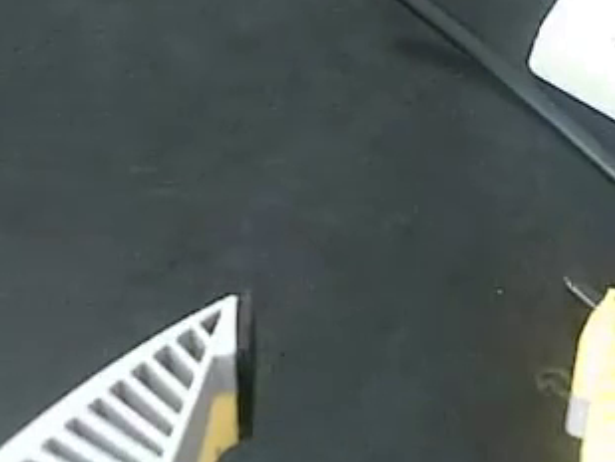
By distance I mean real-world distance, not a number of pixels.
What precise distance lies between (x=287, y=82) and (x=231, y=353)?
137 millimetres

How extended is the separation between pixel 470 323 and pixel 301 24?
9.1cm

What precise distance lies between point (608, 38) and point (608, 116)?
23mm

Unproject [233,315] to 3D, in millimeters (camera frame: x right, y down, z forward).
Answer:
(-10, 11, 122)

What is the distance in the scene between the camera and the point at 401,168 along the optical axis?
233 millimetres

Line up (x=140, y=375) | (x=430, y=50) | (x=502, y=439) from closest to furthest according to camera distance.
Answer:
(x=140, y=375) < (x=502, y=439) < (x=430, y=50)

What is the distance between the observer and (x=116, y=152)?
23.8 centimetres

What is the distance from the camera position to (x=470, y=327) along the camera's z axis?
0.733 feet

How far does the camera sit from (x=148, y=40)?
245 millimetres

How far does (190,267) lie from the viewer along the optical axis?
0.230 metres

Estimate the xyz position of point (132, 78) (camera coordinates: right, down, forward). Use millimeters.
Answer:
(-48, -41, 243)

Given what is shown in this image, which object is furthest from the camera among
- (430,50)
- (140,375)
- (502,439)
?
(430,50)

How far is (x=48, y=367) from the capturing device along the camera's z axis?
227 millimetres

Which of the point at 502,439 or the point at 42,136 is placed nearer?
the point at 502,439

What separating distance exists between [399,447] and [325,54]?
0.336ft

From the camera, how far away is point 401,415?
0.721 feet

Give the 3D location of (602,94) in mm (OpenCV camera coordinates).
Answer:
(73, -34, 225)

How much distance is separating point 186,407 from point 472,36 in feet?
0.510

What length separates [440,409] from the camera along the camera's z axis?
21.9cm

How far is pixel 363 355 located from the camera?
0.223 m

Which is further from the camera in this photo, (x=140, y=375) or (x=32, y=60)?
(x=32, y=60)

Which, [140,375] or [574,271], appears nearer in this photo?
[140,375]

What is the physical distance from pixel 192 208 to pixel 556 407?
0.102 metres
